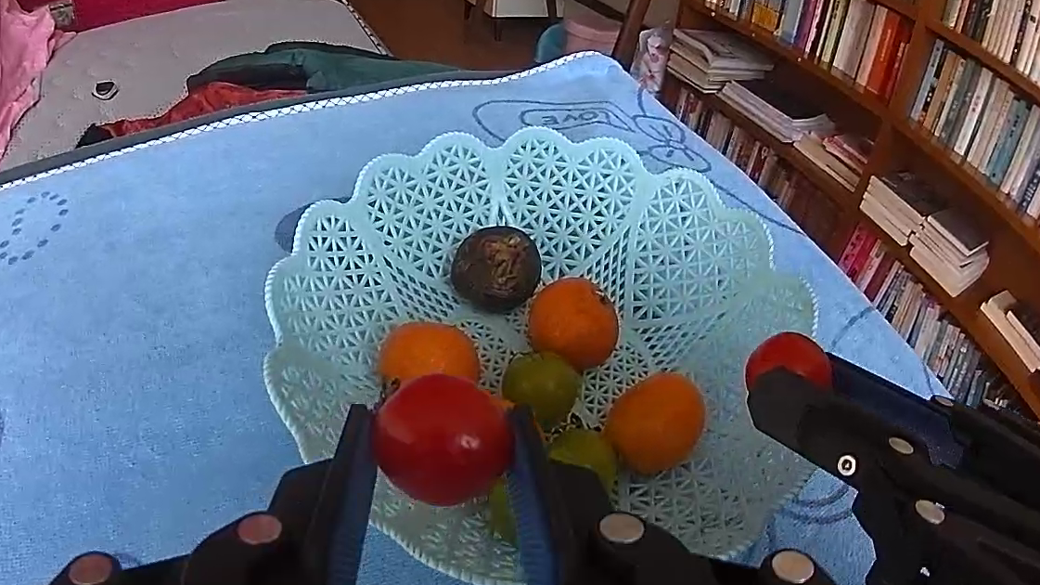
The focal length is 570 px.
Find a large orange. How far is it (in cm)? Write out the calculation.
Position in the image: (572, 320)
Edge pixels: (531, 300), (617, 340)
Apparent size = sqrt((617 - 531)^2 + (340 - 300)^2) = 95 px
Real size ≈ 4.0 cm
Depth = focal length * real size / apparent size = 570 * 4.0 / 95 = 24.0 cm
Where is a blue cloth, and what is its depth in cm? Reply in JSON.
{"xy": [16, 380], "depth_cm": 21.8}
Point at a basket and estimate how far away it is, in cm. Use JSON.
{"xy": [686, 270], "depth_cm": 25.7}
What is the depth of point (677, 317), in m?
0.25
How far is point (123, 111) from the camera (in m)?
1.17
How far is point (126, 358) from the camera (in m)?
0.24
